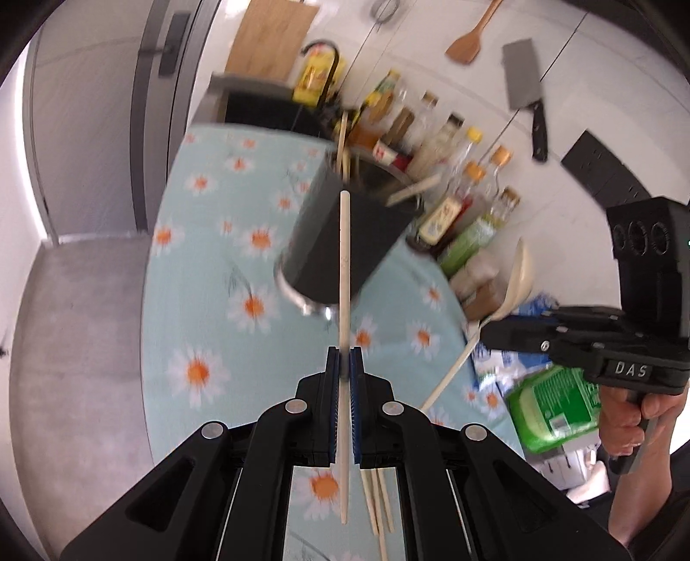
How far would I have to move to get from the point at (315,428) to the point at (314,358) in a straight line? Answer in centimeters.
It's about 21.0 cm.
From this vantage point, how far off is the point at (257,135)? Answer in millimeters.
It's roughly 548 mm from the lens.
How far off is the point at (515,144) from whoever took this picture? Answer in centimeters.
That's 38.1 cm.
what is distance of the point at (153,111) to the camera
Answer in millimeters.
I'd estimate 713 mm.
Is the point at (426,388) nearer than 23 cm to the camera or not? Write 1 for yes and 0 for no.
0
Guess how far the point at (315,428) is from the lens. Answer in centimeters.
Looks like 7.3 cm.
